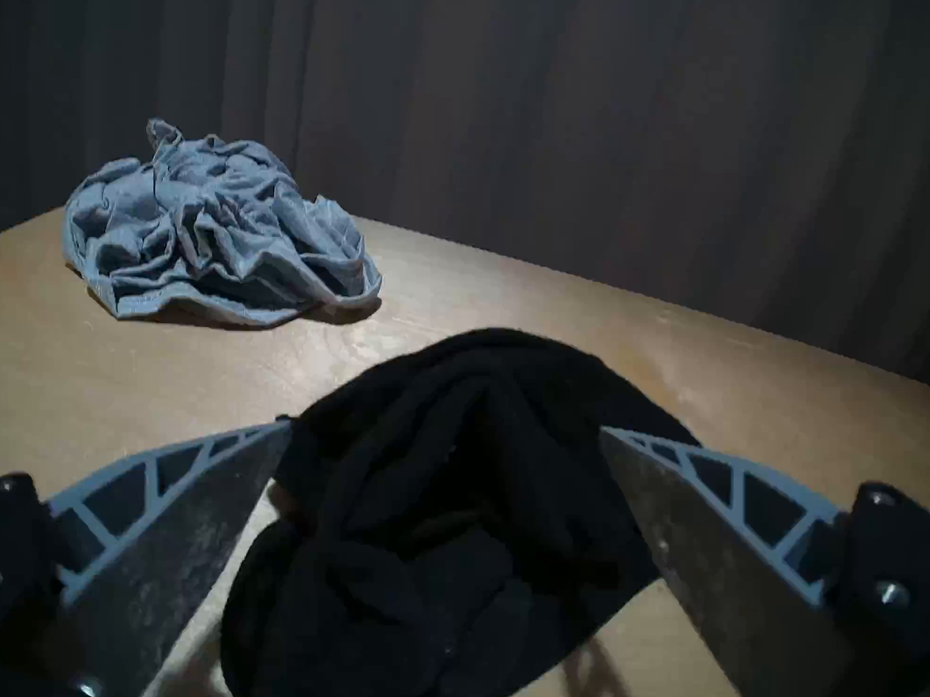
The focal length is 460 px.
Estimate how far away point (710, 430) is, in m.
0.257
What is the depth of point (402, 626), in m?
0.108
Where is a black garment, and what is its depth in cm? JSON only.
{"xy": [463, 545], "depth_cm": 13.9}
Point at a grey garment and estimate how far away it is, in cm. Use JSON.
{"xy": [208, 225], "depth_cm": 22.8}
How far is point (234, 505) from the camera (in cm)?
8.7
